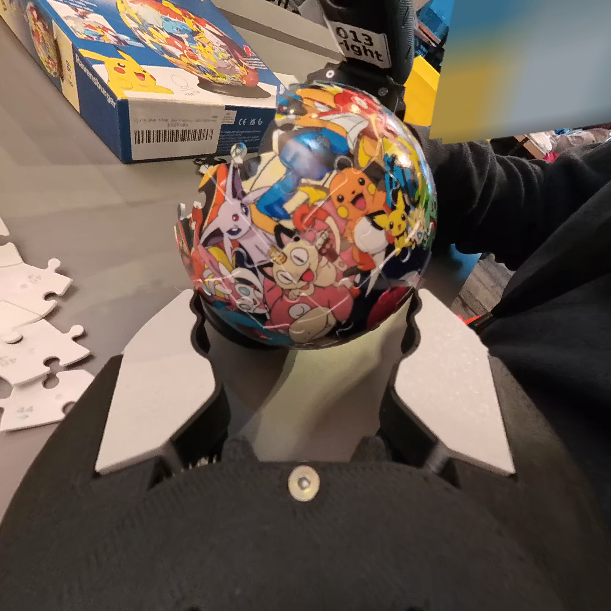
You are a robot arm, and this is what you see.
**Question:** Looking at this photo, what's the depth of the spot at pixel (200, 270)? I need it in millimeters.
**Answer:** The z-distance from the camera to the spot at pixel (200, 270) is 101 millimeters.

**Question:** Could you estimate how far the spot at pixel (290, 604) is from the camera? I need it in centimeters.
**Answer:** The distance from the camera to the spot at pixel (290, 604) is 3.6 centimeters.

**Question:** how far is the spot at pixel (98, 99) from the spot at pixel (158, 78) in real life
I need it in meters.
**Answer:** Measured in 3D, the distance from the spot at pixel (158, 78) to the spot at pixel (98, 99) is 0.045 meters.

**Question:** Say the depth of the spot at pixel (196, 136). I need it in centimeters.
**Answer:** Measured from the camera, the spot at pixel (196, 136) is 21.9 centimeters away.

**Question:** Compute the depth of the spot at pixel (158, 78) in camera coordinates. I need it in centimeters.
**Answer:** The spot at pixel (158, 78) sits 18.8 centimeters from the camera.

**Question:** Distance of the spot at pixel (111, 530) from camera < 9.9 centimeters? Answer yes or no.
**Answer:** yes

